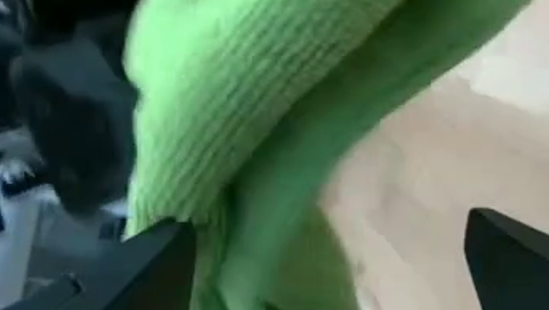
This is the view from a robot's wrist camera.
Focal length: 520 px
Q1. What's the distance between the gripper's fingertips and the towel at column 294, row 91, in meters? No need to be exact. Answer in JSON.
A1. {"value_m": 0.03}

